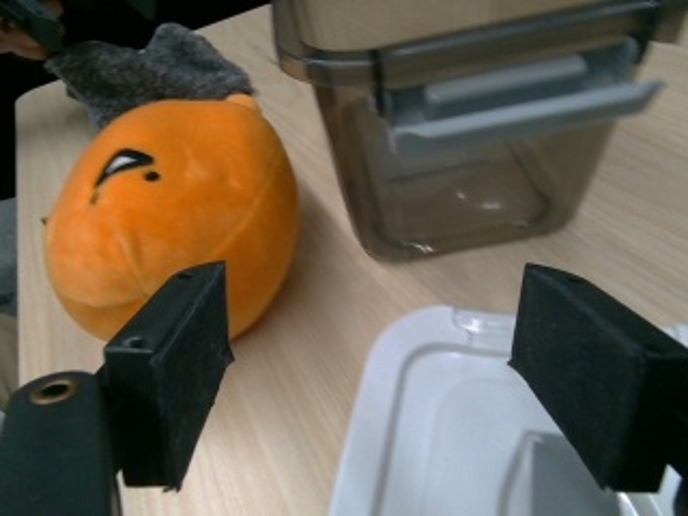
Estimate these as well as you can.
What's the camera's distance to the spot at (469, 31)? 162 millimeters
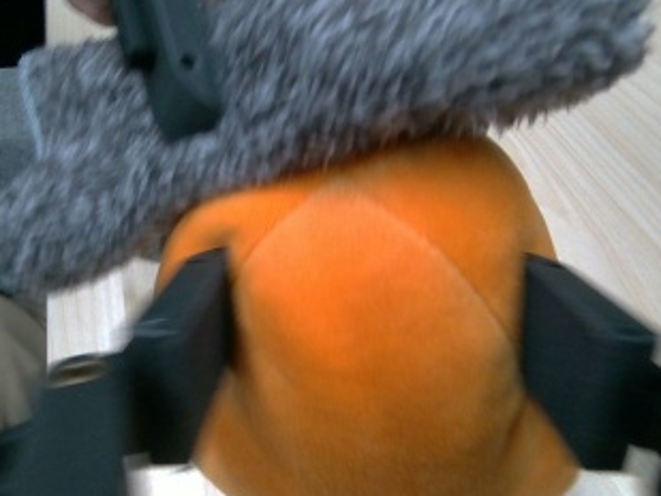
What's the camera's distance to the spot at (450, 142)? 87 millimeters
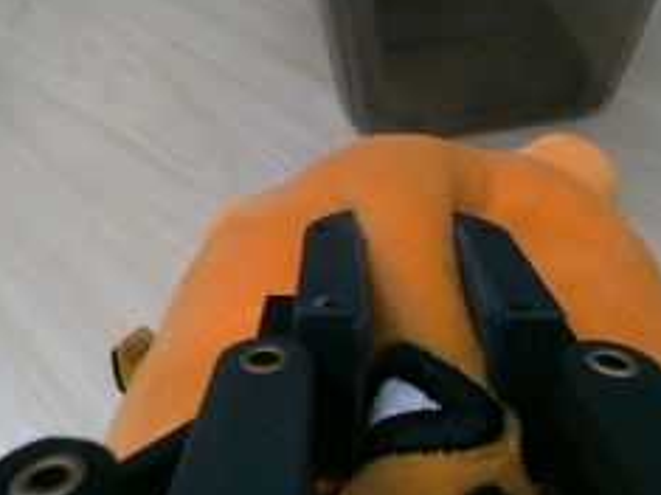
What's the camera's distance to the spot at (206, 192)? 267 millimeters
